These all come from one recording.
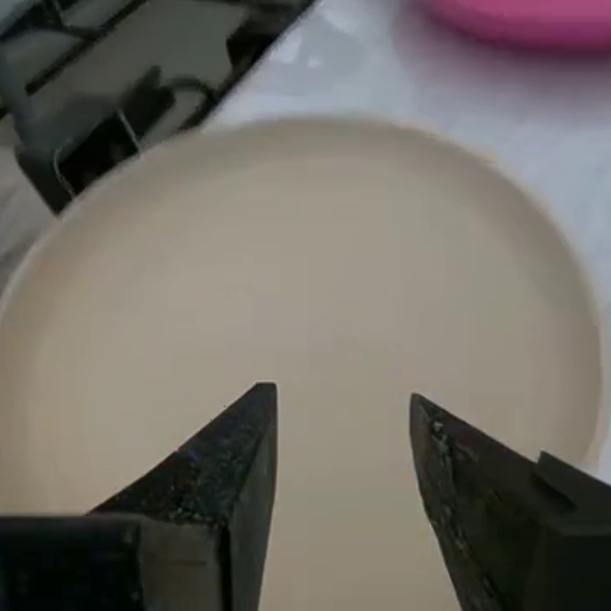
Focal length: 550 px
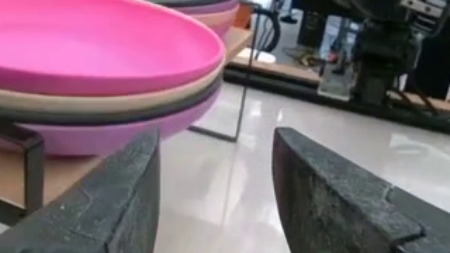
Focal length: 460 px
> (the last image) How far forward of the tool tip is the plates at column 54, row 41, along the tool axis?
9.4 inches from the fingertips.
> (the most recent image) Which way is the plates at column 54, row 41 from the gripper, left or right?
I'm going with left.
